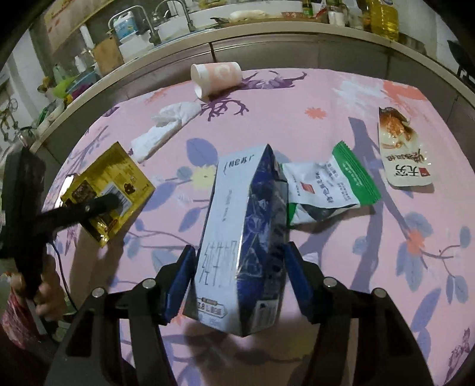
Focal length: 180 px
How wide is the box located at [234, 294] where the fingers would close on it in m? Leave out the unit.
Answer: 0.044
